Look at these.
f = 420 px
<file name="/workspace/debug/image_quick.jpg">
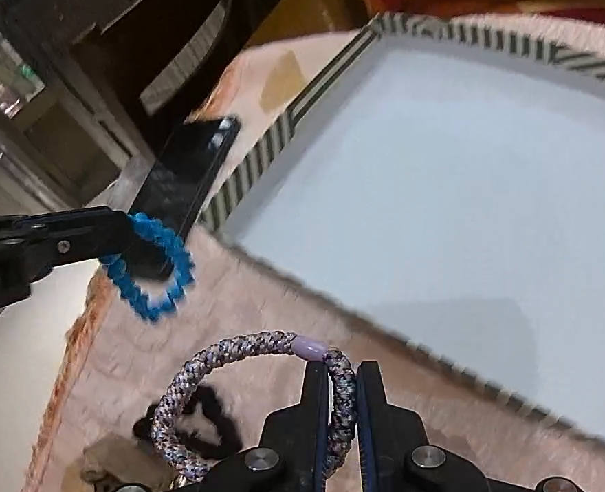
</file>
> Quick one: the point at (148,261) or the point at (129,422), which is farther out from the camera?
The point at (148,261)
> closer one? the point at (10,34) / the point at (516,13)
The point at (516,13)
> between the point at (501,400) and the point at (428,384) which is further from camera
The point at (428,384)
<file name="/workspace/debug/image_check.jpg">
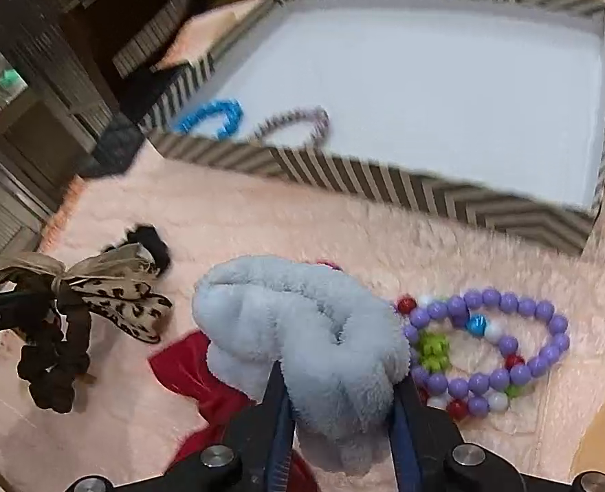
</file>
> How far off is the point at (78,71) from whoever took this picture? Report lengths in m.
About 1.026m
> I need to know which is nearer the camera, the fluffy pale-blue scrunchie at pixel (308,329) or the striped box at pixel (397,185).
The fluffy pale-blue scrunchie
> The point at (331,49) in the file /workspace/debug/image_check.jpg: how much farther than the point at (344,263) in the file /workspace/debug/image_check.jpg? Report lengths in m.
About 0.119m
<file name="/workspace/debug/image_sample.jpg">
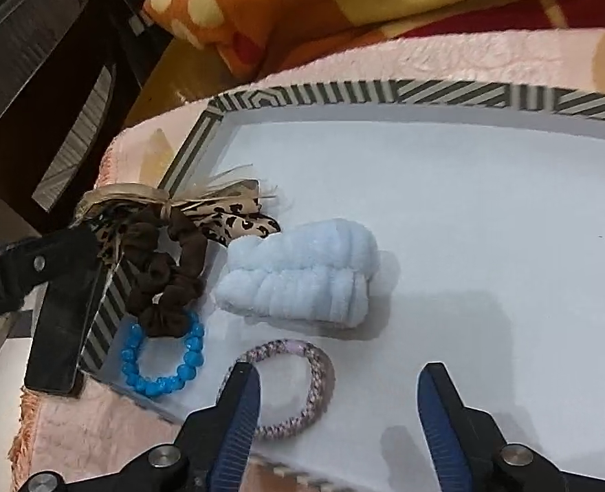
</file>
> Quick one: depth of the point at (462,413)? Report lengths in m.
About 0.087m
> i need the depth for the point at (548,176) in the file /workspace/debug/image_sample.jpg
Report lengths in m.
About 0.211m
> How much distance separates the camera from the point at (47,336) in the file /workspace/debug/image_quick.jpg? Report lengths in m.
About 1.581m
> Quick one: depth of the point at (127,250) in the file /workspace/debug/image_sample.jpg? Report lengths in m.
About 0.245m
